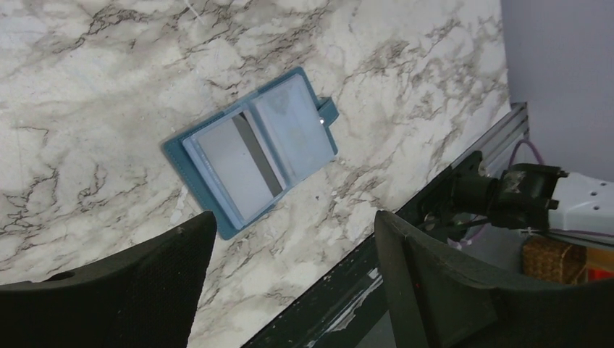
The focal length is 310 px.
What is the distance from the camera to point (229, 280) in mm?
299

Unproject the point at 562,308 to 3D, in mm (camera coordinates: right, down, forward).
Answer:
(36, 19, 45)

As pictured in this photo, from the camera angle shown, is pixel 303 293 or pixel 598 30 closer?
pixel 303 293

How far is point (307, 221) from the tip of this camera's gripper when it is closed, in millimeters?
202

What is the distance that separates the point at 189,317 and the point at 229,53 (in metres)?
0.228

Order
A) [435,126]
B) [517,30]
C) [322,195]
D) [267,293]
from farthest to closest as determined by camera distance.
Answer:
[517,30]
[435,126]
[322,195]
[267,293]

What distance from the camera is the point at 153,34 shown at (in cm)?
23.7

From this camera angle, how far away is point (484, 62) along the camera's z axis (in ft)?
1.820

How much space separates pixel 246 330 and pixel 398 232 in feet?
0.856

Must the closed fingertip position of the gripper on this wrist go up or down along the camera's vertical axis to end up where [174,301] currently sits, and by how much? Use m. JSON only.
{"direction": "down", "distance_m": 0.022}

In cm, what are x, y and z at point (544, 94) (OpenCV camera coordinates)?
(47.3, -16.8, 62.7)

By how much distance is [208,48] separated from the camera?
263 millimetres

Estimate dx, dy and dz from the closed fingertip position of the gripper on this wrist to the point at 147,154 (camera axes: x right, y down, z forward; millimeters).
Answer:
(-119, -37, 94)

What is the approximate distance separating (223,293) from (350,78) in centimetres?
26.8

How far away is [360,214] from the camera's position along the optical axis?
1.312ft

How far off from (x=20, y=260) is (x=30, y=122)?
91 millimetres

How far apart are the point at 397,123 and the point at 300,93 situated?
17.5cm

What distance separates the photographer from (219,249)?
289mm

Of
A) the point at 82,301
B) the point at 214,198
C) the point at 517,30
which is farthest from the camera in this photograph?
the point at 517,30

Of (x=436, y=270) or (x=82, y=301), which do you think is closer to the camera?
(x=82, y=301)

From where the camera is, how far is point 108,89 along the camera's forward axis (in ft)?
0.731

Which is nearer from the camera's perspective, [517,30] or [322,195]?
[322,195]

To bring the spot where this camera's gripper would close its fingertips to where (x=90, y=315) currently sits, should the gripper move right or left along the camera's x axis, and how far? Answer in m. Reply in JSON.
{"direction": "left", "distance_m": 0.037}

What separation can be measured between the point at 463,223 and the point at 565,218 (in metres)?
0.161

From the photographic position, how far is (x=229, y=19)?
0.271 meters

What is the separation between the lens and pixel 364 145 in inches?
15.38

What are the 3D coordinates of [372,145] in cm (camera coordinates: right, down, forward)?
(7.9, -4.1, 39.9)
